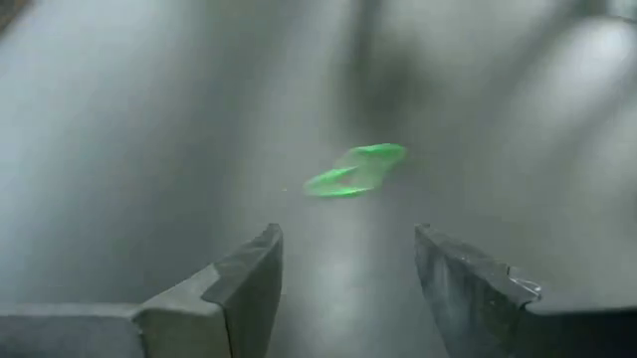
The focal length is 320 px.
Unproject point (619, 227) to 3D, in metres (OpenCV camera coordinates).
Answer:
(0.294, 0.044, 0.314)

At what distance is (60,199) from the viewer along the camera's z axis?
0.237m

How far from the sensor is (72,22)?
0.297 metres

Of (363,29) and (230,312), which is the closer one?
(230,312)

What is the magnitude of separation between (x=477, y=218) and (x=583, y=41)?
32.5 centimetres

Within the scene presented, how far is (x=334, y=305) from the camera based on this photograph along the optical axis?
9.51 inches

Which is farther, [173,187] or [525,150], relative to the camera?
[525,150]

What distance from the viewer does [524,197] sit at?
30.7 cm

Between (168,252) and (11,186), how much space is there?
0.410ft

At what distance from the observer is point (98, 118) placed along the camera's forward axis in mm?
265

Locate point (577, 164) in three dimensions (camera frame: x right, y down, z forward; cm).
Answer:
(27.0, -1.9, 33.5)

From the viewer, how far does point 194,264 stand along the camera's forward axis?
23.6 cm

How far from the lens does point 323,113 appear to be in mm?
304

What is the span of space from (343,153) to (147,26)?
227mm

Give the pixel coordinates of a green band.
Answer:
[357, 169]

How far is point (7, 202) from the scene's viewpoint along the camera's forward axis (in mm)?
230

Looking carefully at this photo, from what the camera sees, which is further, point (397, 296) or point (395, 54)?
point (395, 54)

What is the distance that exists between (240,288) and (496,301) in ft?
0.170
